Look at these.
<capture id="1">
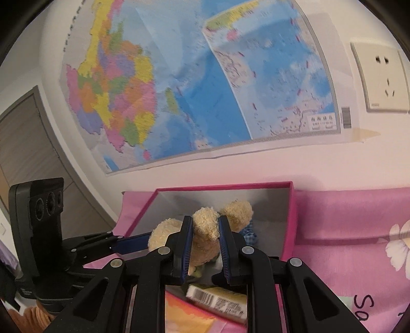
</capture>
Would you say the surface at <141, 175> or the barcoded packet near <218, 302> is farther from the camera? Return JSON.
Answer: {"result": "surface at <141, 175>"}
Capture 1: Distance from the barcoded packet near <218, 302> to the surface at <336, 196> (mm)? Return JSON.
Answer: {"result_mm": 217}
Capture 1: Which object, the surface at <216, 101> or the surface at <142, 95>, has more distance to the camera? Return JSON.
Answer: {"result": "surface at <142, 95>"}
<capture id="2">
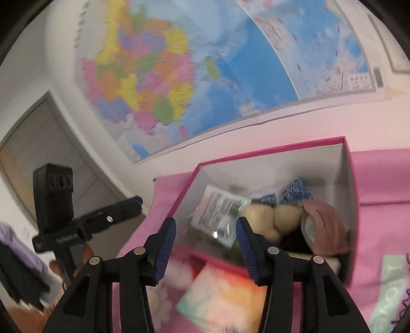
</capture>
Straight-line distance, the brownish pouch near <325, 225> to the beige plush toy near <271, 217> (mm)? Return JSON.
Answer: {"result_mm": 66}
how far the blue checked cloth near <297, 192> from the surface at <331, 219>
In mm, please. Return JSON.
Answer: {"result_mm": 83}
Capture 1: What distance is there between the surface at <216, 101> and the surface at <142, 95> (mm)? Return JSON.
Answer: {"result_mm": 157}
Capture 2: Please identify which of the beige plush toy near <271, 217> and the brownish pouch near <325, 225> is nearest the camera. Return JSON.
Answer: {"result": "brownish pouch"}
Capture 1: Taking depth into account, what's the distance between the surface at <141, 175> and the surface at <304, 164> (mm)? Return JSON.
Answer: {"result_mm": 446}
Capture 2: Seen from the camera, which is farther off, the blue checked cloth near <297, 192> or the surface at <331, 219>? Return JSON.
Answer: {"result": "blue checked cloth near <297, 192>"}
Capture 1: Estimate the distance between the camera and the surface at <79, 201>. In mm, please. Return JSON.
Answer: {"result_mm": 1092}
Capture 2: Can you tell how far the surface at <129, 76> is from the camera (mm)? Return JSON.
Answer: {"result_mm": 309}
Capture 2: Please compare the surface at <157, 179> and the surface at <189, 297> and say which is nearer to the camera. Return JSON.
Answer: {"result": "surface at <189, 297>"}
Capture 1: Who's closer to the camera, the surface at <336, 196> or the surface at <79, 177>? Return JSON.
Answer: {"result": "surface at <336, 196>"}
